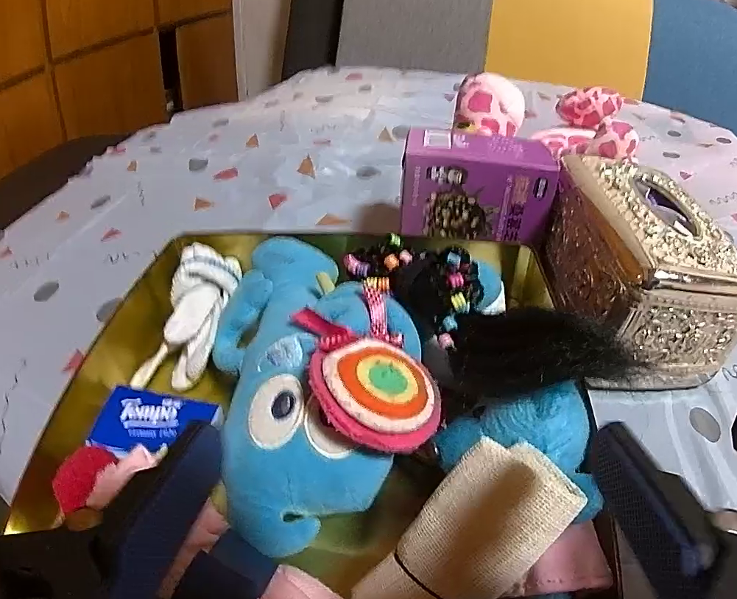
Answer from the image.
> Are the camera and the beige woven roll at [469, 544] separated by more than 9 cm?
Yes.
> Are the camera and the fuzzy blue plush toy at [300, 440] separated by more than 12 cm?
Yes.
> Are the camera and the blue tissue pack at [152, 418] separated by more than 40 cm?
No.
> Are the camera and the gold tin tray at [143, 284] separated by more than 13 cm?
Yes.
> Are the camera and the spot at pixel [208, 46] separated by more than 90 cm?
Yes.
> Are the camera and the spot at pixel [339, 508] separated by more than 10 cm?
Yes.
